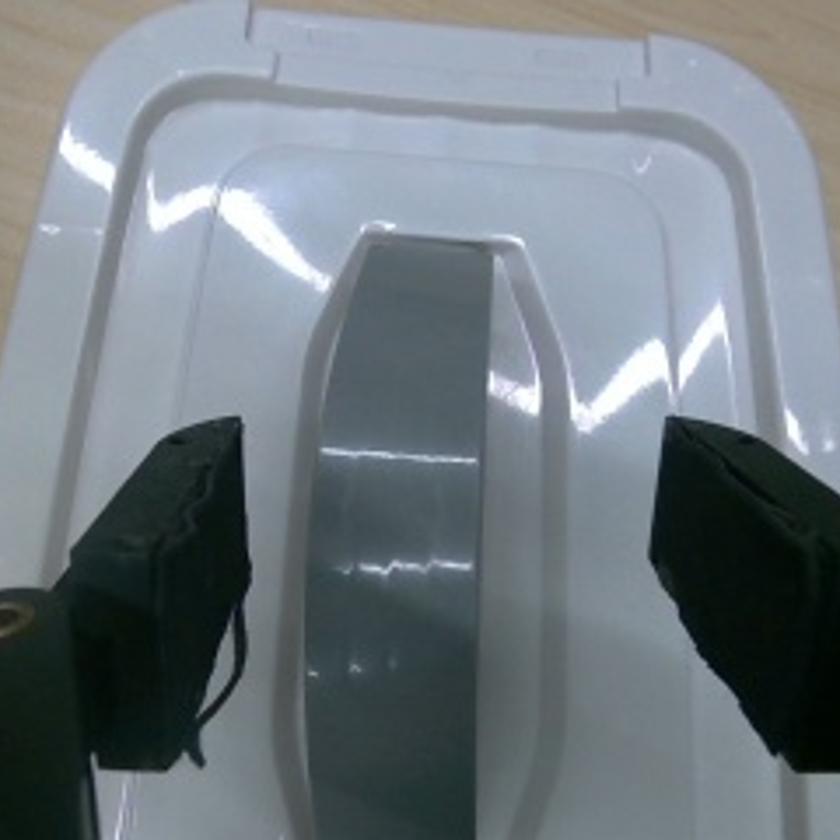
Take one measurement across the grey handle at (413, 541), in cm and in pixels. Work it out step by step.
Physical size ≈ 2.3 cm
Opposite edges: (310, 538), (478, 544)
Apparent size = sqrt((478 - 310)^2 + (544 - 538)^2) = 168 px
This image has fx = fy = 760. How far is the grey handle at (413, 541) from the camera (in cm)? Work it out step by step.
Depth = focal length * physical size / apparent size = 760 * 2.3 / 168 = 10.4 cm
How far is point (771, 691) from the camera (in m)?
0.075
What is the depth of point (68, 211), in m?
0.160
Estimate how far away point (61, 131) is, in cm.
16.4
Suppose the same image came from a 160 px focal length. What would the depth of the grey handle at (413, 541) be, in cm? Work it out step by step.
Depth = focal length * physical size / apparent size = 160 * 2.3 / 168 = 2.2 cm
